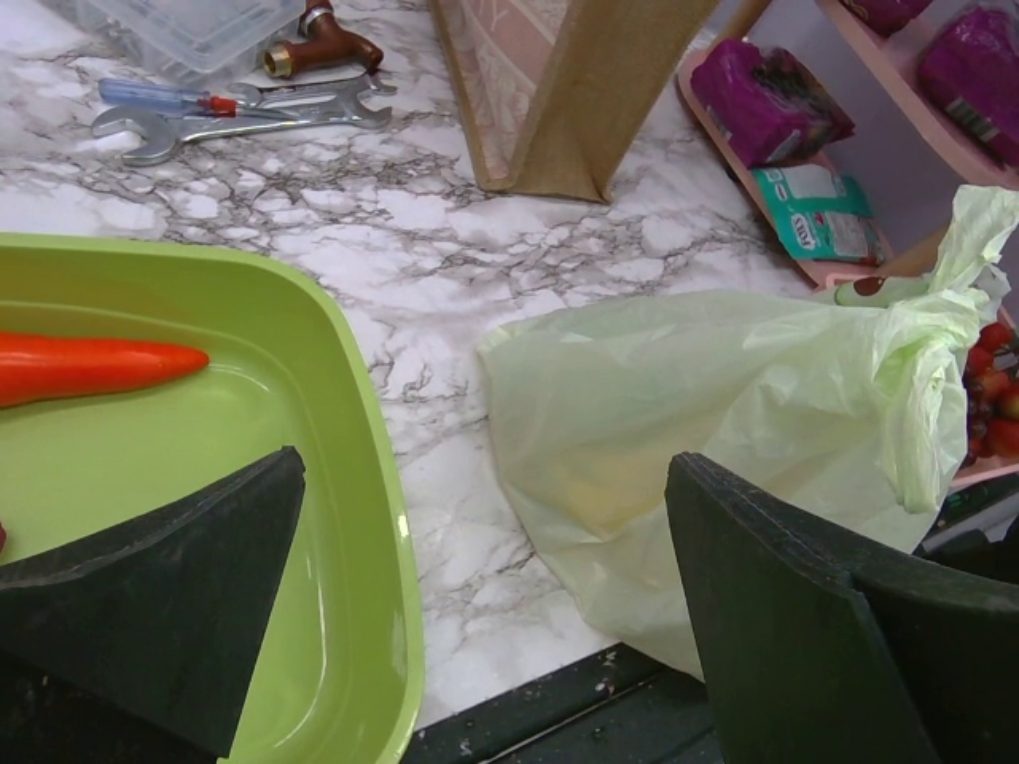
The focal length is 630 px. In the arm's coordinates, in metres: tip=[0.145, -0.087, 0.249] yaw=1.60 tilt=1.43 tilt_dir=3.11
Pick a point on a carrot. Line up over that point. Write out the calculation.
Carrot: at (40, 366)
Spot straight below the gripper: (328, 630)
Offset right in the picture ≈ -0.165 m
Offset up in the picture ≈ 0.111 m
Picture right, in the arm's axes = (cos(yaw), sin(yaw)) = (cos(1.60), sin(1.60)) = (-0.029, 1.000)
Picture up, in the arm's axes = (-sin(yaw), cos(yaw)) = (-1.000, -0.029)
Move = offset right * picture right + offset up * picture up = -0.165 * (-0.029, 1.000) + 0.111 * (-1.000, -0.029) = (-0.106, -0.168) m
Goal = tip + move = (0.145, -0.087) + (-0.106, -0.168) = (0.039, -0.255) m
Distance to move = sqrt((-0.106)^2 + (-0.168)^2) = 0.199 m
Lined up before moving (within 0.02 m)? 0.199 >= 0.02, so no
